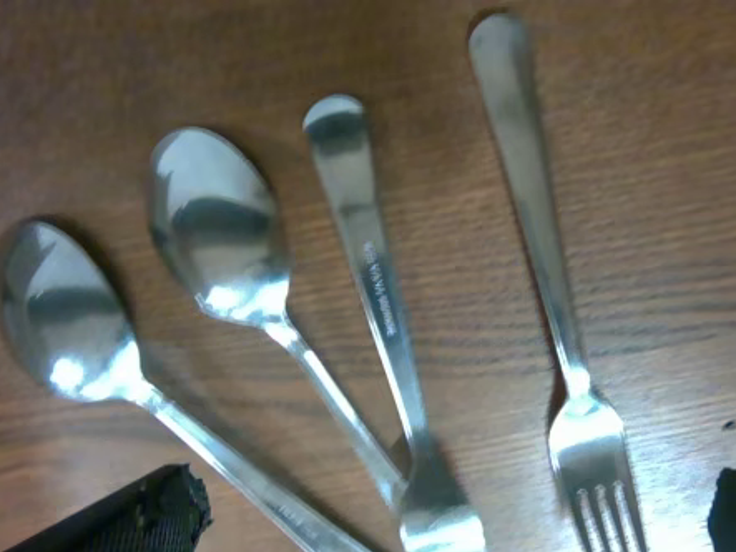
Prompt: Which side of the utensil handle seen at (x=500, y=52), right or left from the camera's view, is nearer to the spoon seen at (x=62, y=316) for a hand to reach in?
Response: left

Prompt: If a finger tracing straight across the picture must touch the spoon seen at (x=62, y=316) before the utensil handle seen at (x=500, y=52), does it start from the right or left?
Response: left

